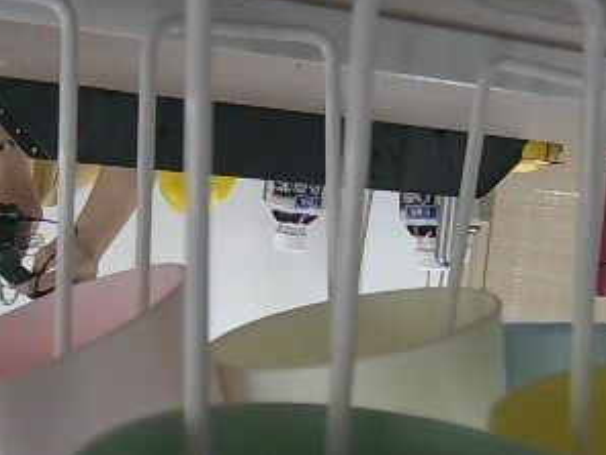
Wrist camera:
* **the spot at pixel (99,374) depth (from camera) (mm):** 176
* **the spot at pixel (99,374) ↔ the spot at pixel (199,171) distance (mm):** 66
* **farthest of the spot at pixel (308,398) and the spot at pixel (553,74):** spot at pixel (553,74)
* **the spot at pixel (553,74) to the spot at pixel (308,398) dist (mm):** 119
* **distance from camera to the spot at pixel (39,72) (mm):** 507
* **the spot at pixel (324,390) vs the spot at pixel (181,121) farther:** spot at pixel (181,121)
